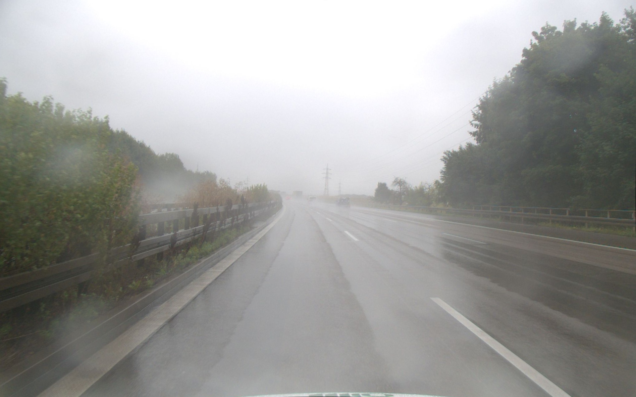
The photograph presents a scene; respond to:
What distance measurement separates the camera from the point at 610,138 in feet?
101

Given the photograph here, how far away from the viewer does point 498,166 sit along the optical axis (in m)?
52.6

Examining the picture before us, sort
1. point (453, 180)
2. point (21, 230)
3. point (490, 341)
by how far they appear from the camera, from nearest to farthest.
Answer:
point (21, 230)
point (490, 341)
point (453, 180)

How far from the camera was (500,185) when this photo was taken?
1900 inches

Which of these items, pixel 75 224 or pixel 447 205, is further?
pixel 447 205

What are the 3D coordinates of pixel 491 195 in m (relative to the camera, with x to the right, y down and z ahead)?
(16.38, -0.04, 51.99)

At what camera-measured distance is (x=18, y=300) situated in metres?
5.07

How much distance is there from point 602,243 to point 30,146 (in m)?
19.2

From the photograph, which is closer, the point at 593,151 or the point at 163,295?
the point at 163,295

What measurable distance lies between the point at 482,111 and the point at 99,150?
227ft

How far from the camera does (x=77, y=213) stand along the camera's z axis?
5764 millimetres

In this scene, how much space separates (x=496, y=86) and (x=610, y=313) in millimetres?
44429

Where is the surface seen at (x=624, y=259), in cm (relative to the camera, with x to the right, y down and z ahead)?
(790, 160, 1401)

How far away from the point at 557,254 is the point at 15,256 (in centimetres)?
1445

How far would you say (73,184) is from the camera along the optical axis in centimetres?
525

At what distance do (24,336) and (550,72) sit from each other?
1632 inches

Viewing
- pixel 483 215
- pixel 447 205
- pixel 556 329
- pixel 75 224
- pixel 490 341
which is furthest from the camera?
pixel 447 205

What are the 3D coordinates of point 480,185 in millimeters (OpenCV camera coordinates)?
(15711, -919, 53516)

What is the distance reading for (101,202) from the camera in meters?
6.05

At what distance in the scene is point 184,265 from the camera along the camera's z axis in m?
9.93

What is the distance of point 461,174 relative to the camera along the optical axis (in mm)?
57254

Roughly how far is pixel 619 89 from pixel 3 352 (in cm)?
3333

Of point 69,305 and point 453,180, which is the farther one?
point 453,180
